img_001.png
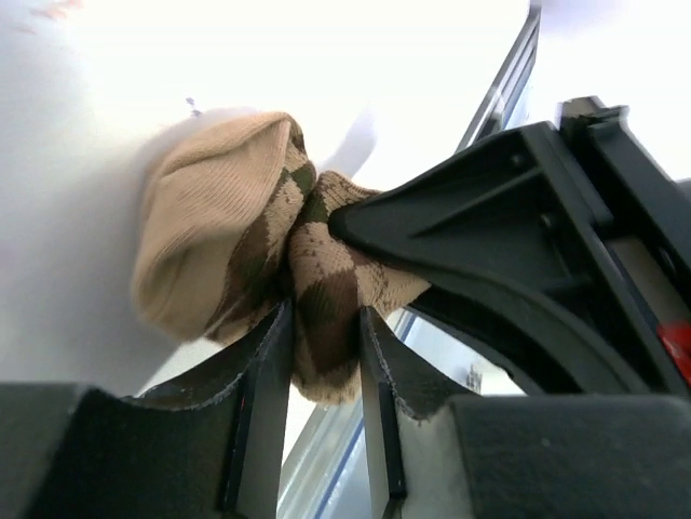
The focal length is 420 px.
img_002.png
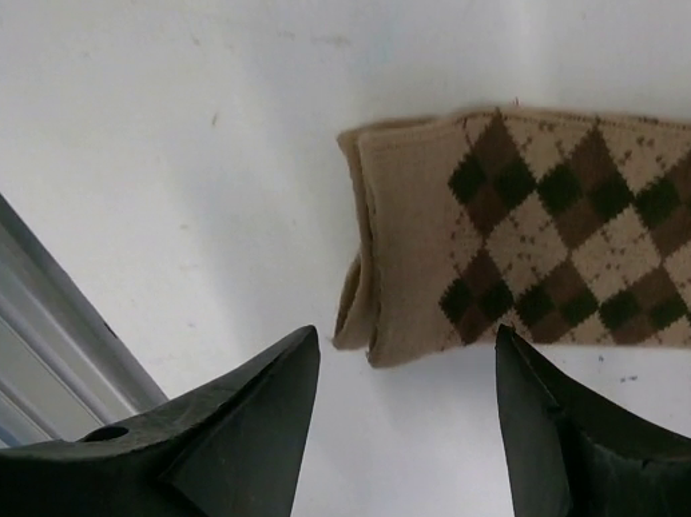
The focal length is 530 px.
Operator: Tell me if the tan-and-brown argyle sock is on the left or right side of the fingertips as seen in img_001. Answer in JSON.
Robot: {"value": "left"}
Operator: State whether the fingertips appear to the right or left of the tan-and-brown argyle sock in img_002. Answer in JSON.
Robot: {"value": "left"}
